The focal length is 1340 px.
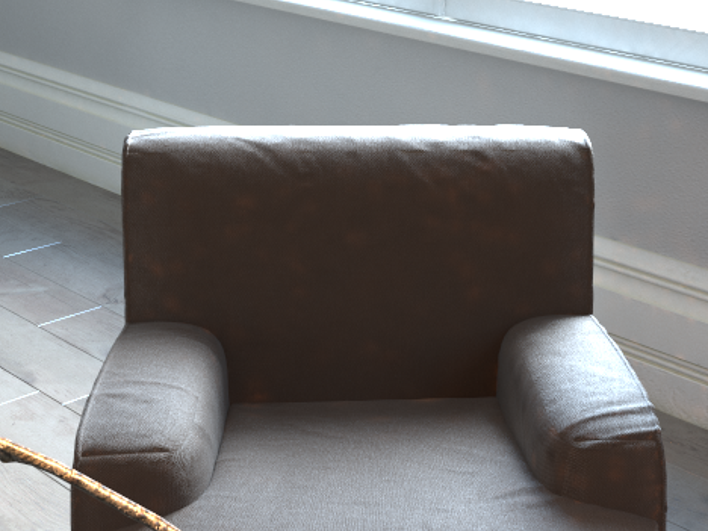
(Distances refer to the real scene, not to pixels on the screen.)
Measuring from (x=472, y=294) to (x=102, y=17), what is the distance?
2557 millimetres

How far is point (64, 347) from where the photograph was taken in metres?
3.40

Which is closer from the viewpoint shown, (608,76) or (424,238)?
(424,238)

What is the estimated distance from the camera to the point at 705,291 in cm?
288

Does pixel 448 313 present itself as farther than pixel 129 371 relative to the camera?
Yes

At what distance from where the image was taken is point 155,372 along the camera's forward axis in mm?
1998

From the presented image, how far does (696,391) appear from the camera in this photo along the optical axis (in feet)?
9.66

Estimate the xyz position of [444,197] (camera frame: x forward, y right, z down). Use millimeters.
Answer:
(2224, 150, -113)

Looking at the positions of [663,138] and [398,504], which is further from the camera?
[663,138]

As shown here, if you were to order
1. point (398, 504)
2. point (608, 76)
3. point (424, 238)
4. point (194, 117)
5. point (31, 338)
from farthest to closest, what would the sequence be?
point (194, 117) > point (31, 338) > point (608, 76) > point (424, 238) > point (398, 504)

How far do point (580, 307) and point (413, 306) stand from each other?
0.29m

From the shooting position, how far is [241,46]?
393 cm

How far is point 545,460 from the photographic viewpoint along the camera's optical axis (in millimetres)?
1854

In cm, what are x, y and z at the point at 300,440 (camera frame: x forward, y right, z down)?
(209, -8, 27)

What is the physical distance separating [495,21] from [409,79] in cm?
32

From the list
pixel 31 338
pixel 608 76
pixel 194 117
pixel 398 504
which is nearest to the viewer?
pixel 398 504

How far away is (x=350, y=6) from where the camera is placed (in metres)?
3.52

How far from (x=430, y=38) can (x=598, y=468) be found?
1.68m

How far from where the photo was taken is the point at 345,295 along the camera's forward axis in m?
2.25

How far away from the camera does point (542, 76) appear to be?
122 inches

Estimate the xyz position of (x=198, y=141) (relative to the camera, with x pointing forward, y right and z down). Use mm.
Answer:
(2246, -255, -206)

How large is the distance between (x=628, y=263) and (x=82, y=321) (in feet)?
4.71

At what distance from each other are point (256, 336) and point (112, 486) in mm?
532
